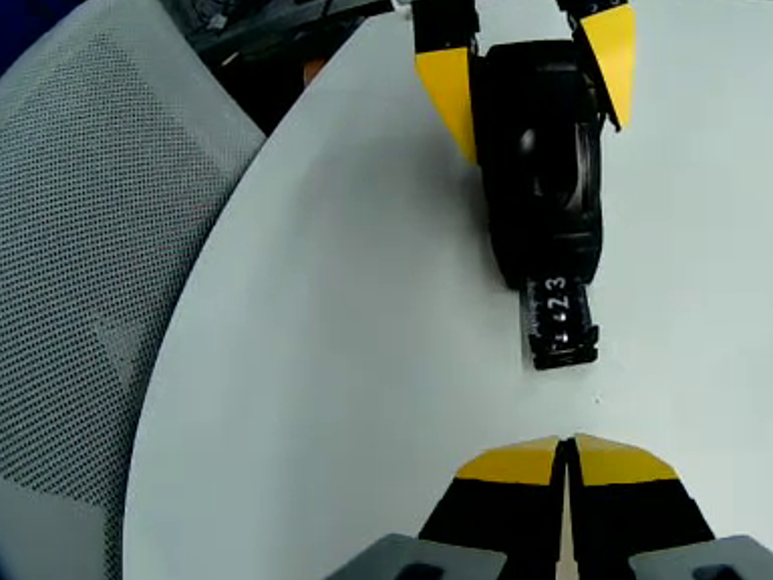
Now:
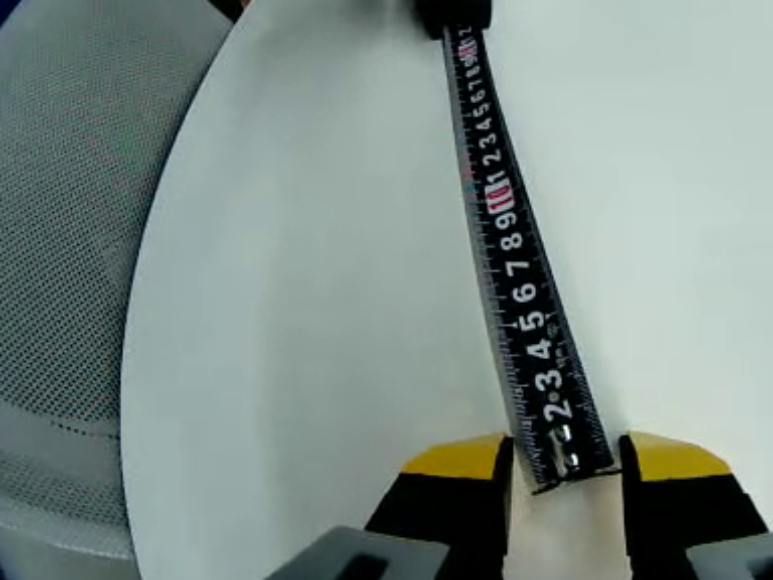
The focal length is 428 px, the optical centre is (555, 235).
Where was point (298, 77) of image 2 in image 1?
[325, 283]
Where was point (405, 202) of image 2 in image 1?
hidden
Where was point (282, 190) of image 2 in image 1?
[299, 473]
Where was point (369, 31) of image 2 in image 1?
[422, 232]
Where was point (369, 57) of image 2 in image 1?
[419, 286]
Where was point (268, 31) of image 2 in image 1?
[299, 174]
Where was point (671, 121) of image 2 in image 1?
out of view
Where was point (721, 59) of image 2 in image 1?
out of view
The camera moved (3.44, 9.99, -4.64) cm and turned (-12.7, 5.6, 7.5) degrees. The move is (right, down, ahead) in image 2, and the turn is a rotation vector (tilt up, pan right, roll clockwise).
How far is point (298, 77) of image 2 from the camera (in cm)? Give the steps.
In image 1: (325, 283)
Lens distortion: too large to triangulate
Depth ~ 22.4 cm
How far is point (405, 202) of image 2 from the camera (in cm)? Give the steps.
In image 1: hidden, so can't triangulate
Depth ~ 17.4 cm
